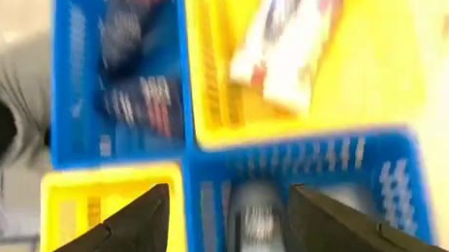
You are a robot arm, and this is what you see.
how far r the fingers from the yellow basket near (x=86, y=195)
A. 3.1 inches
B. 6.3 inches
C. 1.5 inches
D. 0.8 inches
B
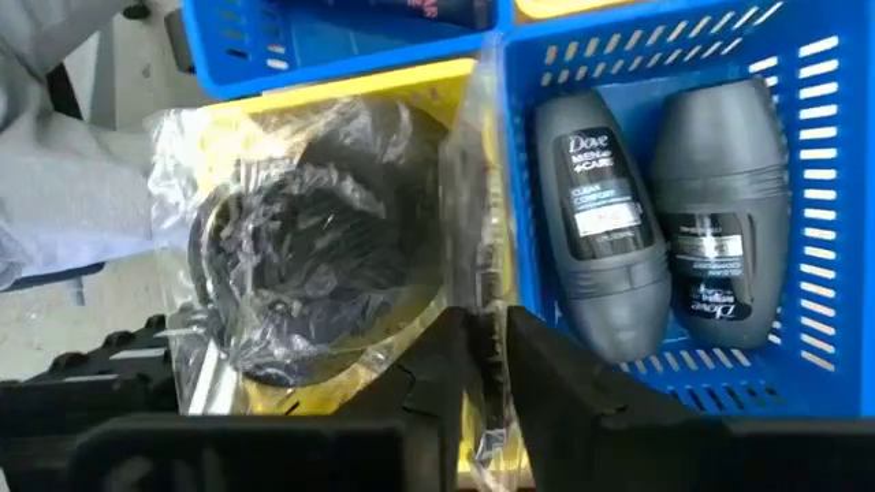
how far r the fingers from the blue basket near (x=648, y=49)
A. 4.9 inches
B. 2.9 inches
A
